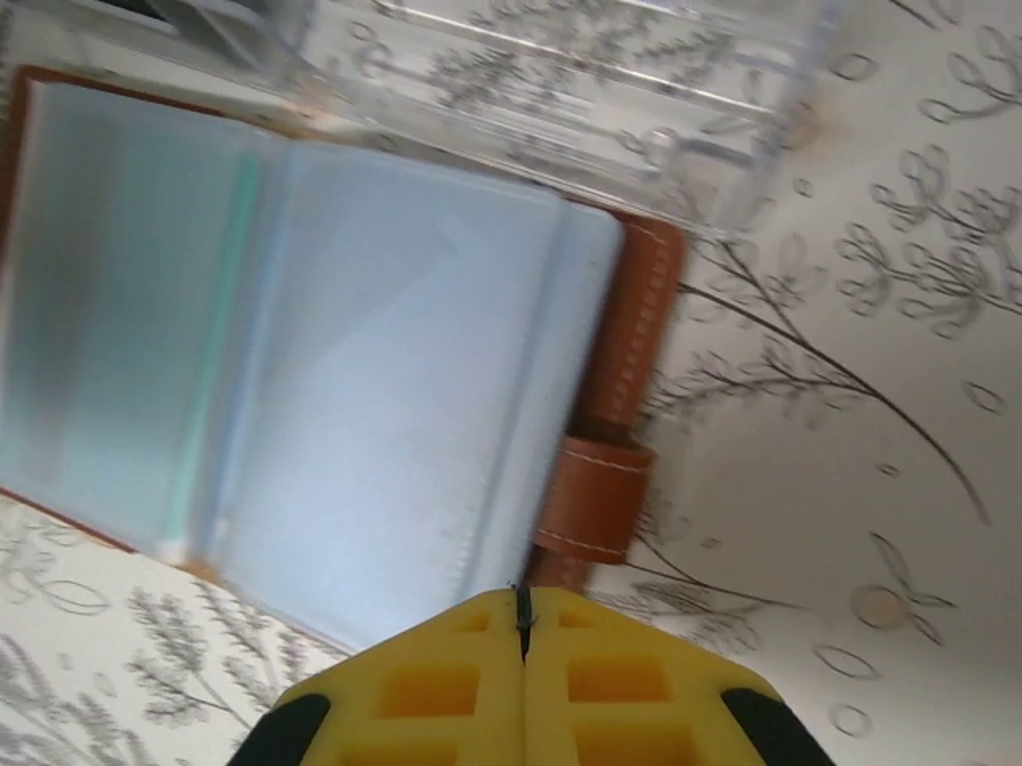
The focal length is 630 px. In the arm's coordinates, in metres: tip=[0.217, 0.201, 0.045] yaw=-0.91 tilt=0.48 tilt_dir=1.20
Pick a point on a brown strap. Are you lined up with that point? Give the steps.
Brown strap: at (596, 497)
Going straight down, the gripper lands at: (554, 569)
Gap right in the image: about 0.009 m
Gap up in the image: about 0.015 m
Image right, in the arm's axes = (cos(yaw), sin(yaw)) = (cos(-0.91), sin(-0.91)) = (0.614, -0.790)
Image up, in the arm's axes = (-sin(yaw), cos(yaw)) = (0.790, 0.614)
Move = gap right * image right + gap up * image up = 0.009 * (0.614, -0.790) + 0.015 * (0.790, 0.614) = (0.017, 0.002) m
New position = tip + move = (0.217, 0.201) + (0.017, 0.002) = (0.234, 0.203) m
Distance to move = sqrt(0.017^2 + 0.002^2) = 0.017 m
Lined up (within 0.02 m)? 0.017 < 0.02, so yes
